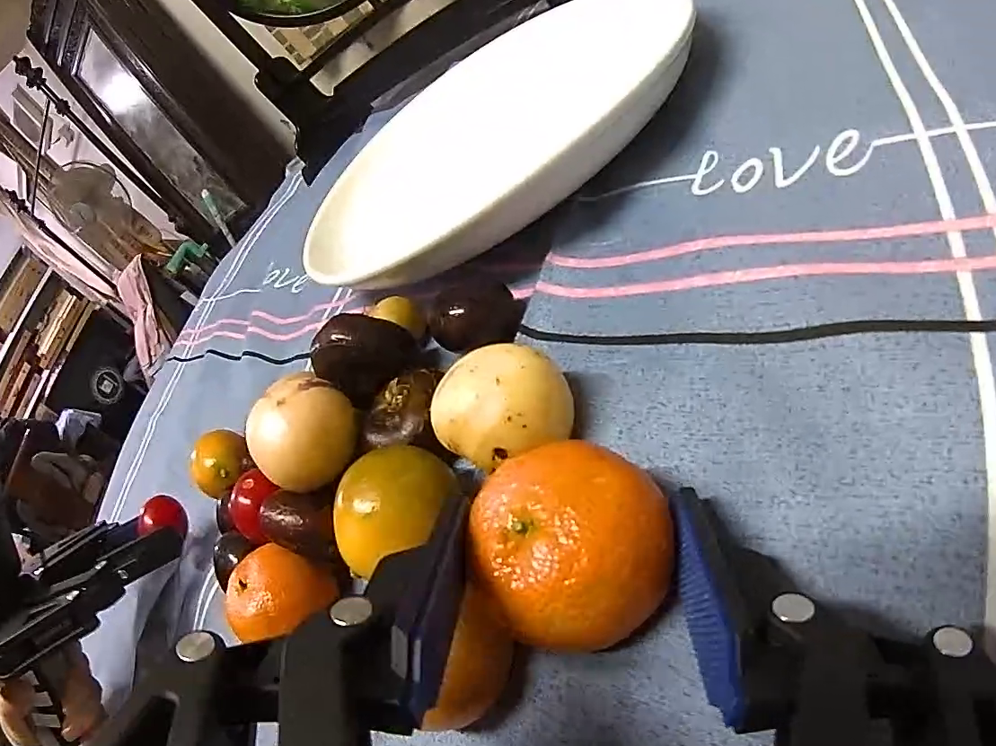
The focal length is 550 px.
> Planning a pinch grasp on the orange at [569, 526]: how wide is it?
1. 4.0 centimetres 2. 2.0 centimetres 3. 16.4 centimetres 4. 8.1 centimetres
1. 4.0 centimetres
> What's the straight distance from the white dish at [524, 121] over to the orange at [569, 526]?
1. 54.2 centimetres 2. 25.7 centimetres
2. 25.7 centimetres
